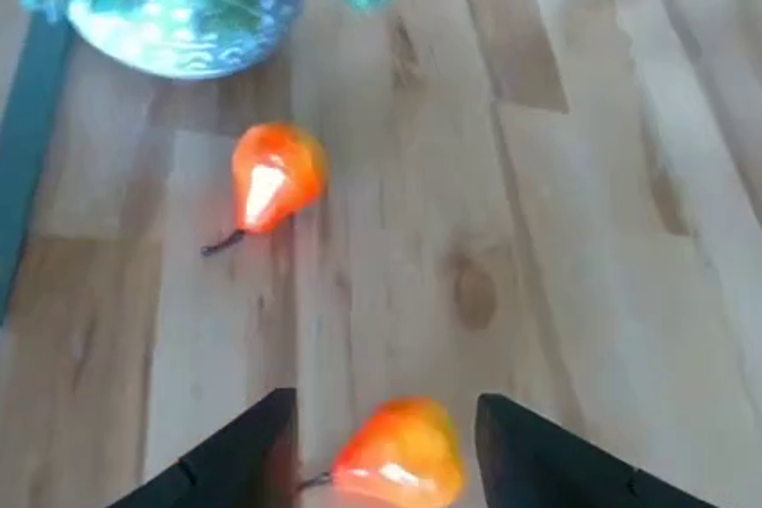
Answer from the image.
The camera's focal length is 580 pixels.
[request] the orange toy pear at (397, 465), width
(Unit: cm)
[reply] around 3.3 centimetres
